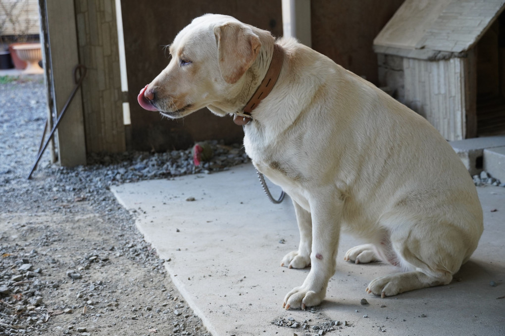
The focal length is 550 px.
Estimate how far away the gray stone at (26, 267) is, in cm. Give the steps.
Edge pixels: (19, 267), (32, 266)
Physical size ~ 8.5 cm
Size in the image = sqrt((32 - 19)**2 + (267 - 266)**2) = 13 px
Distance = focal length * physical size / size in the image = 550 * 8.5 / 13 = 359.6 cm
